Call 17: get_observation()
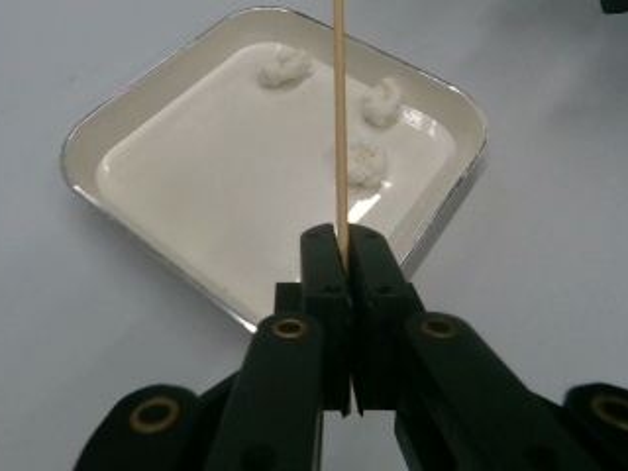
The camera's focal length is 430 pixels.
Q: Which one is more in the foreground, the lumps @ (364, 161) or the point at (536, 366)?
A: The point at (536, 366).
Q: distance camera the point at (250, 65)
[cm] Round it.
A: 23 centimetres.
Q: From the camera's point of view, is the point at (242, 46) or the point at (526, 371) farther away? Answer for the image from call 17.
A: The point at (242, 46).
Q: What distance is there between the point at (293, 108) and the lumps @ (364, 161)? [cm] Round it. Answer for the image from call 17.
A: 5 centimetres.
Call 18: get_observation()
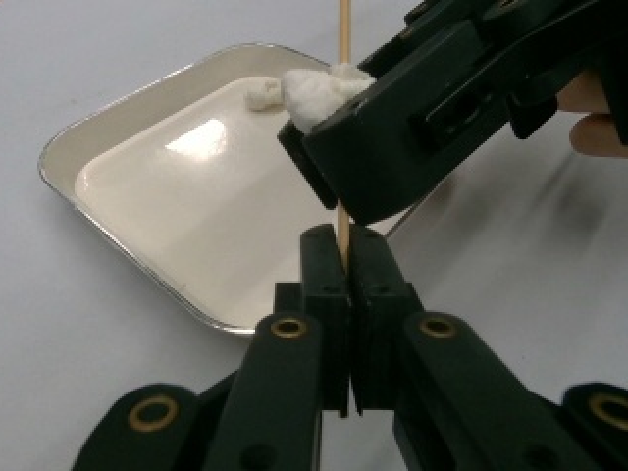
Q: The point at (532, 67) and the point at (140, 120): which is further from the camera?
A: The point at (140, 120).
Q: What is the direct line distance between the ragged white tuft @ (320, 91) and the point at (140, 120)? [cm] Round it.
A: 15 centimetres.
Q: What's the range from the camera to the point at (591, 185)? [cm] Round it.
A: 21 centimetres.
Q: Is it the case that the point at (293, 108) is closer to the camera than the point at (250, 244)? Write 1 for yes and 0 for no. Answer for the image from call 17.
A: 0
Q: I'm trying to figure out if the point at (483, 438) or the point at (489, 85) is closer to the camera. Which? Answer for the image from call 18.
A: The point at (483, 438).
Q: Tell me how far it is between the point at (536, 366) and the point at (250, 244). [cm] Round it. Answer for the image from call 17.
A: 12 centimetres.
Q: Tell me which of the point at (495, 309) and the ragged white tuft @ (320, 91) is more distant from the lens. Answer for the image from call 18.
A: The point at (495, 309).
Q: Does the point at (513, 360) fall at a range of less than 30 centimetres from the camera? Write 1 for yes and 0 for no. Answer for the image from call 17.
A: 1
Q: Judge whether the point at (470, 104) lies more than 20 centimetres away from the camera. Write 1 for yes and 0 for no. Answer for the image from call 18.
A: 0
